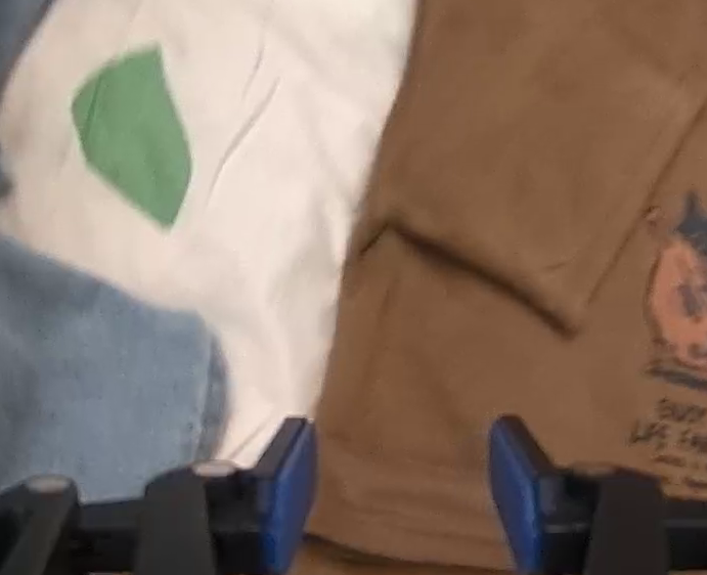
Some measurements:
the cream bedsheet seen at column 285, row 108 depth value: 32.1 cm
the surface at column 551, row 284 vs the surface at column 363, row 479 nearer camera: the surface at column 363, row 479
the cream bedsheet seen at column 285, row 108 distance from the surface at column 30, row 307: 14.3 cm
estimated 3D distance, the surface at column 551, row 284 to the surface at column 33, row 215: 22.9 cm
